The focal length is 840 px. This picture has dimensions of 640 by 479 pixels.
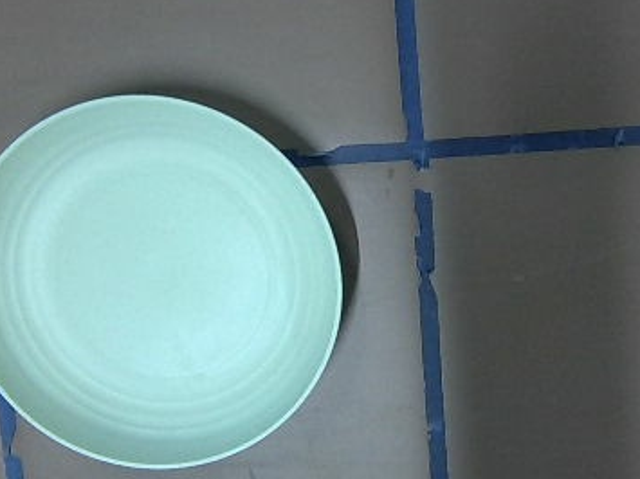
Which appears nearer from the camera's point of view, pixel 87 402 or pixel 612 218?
pixel 612 218

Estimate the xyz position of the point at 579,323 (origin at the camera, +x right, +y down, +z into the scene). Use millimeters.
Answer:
(142, 46, 450)

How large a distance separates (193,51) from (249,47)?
3.0cm

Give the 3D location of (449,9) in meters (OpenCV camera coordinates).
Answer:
(0.067, -0.119, 0.426)

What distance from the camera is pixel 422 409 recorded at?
46.9 cm

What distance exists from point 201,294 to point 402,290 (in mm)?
110

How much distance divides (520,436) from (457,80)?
0.202 metres

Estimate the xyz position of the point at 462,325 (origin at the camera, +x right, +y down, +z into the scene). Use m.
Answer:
(0.078, 0.047, 0.457)

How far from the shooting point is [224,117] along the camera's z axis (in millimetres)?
424

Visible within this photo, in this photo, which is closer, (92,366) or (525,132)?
(525,132)

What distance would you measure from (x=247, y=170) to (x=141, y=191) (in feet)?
0.197

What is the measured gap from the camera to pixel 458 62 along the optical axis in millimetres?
430

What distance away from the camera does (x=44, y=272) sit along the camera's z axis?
18.58 inches

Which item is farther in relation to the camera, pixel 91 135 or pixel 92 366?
pixel 92 366

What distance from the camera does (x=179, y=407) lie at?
1.564ft

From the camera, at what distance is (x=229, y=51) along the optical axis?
17.45 inches

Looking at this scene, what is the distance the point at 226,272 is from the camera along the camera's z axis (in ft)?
1.517

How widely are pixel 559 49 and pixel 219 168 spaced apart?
0.189 metres

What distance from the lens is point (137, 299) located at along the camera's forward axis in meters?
0.471

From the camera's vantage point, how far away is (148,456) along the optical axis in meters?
0.469

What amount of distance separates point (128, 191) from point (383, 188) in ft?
0.447
